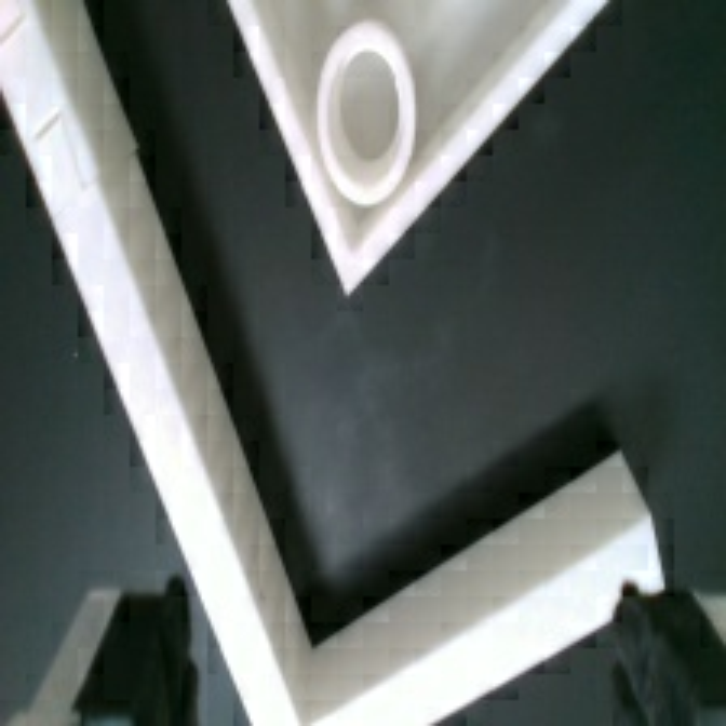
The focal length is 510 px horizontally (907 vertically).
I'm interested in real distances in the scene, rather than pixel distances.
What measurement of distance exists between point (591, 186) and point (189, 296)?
16.2 centimetres

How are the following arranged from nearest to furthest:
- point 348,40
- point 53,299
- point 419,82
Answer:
point 348,40 → point 419,82 → point 53,299

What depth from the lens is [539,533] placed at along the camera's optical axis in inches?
8.47

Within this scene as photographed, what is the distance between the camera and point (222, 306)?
213 mm

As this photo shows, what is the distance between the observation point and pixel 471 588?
0.218 metres

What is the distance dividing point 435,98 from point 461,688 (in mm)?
134

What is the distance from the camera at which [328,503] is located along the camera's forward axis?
0.753 ft

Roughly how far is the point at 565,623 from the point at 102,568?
0.210m

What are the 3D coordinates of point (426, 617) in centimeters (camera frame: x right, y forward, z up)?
(2.5, 22.2, -6.4)

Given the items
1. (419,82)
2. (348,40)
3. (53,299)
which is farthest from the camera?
(53,299)

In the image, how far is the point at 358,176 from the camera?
17.6cm

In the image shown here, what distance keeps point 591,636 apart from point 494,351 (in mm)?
94

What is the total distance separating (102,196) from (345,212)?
0.278ft

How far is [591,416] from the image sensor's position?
21.7 cm

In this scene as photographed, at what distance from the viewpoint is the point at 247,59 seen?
0.631 ft

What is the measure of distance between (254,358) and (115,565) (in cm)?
9.6

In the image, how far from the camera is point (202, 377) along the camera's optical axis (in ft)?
0.689

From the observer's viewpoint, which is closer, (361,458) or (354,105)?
(354,105)

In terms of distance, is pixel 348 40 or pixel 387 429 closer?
pixel 348 40

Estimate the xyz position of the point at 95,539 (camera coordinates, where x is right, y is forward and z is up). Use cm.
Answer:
(-12.8, 24.2, -4.8)

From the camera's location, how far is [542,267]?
0.671 feet

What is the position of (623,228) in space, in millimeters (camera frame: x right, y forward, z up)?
(100, 200, 28)

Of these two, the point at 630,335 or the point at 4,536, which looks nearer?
the point at 630,335
